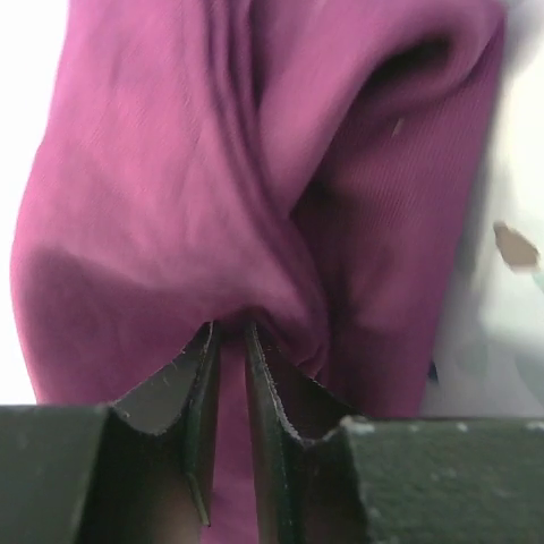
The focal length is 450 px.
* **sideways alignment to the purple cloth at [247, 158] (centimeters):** right: 0.4
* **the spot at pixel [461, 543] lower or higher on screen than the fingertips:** lower
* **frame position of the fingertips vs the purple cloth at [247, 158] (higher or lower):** lower
